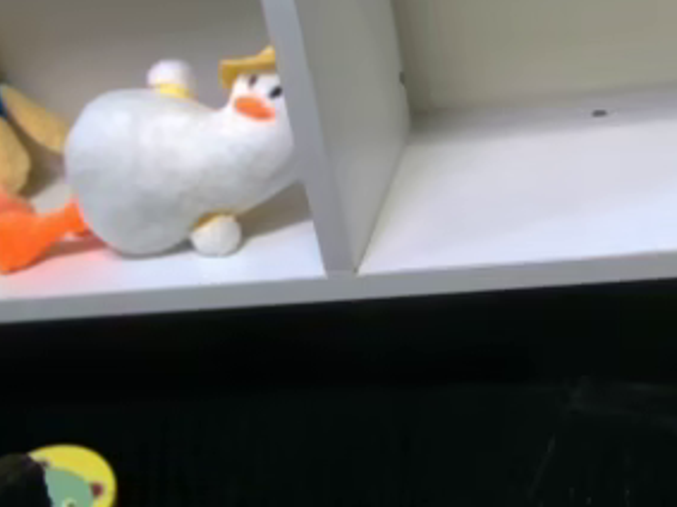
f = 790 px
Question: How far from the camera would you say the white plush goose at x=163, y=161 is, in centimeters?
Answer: It's roughly 35.3cm from the lens.

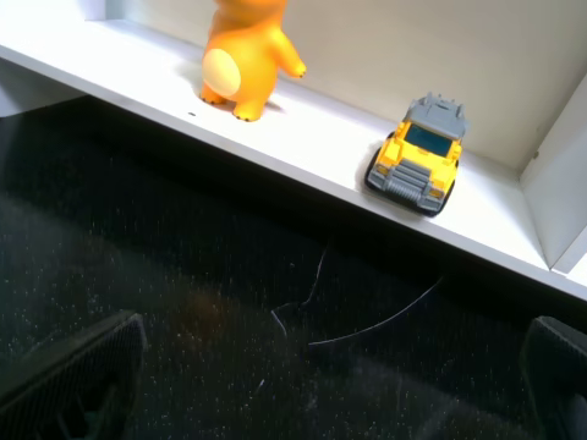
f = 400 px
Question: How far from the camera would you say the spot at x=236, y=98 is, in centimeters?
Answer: It's roughly 34.3cm from the lens.

